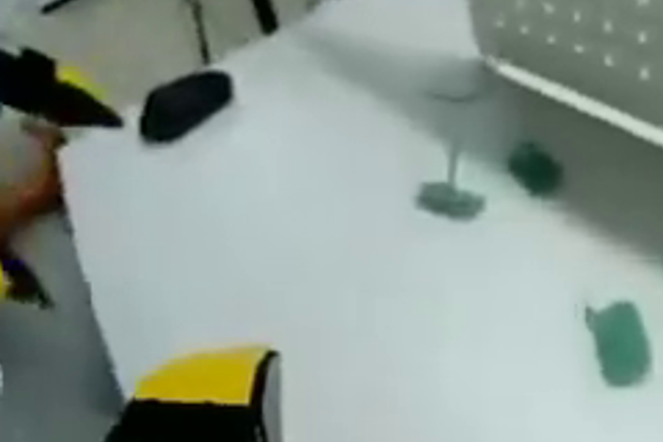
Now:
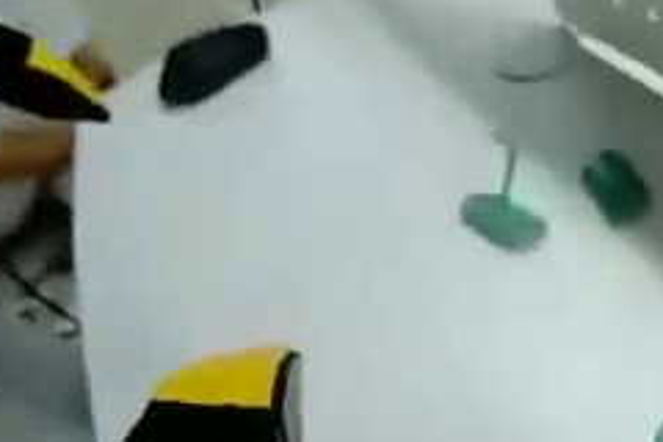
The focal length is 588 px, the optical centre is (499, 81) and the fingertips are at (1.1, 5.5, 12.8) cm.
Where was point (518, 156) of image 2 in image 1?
[458, 154]
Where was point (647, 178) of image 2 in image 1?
[560, 161]
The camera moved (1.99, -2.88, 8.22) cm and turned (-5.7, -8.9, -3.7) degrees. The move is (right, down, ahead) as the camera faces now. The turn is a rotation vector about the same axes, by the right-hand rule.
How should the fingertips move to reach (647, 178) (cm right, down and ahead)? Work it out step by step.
In image 1: (560, 161)
Lens distortion: small
Without the rotation = (560, 161) rotated by (5.7, 8.9, 3.7) degrees = (650, 110)
Disparity in y = 110 - 178 = -68 px
Pixels from centre = 110 - 81 = 29 px
Depth = (focal length * move down - pixels from centre * move ahead) / disparity = (588 * (-2.88) - 29 * 8.22) / (-68) = (-1693.44 - 238.38) / (-68) = -1931.82 / (-68) = 28.4 cm
Right of the camera: about 7.4 cm
Down from the camera: about 4.8 cm
From the fingertips = (right, down, depth) - fingertips = (7.4, 4.8, 28.4) - (1.1, 5.5, 12.8) = (6.3, -0.7, 15.6) cm
Between the fingers? no
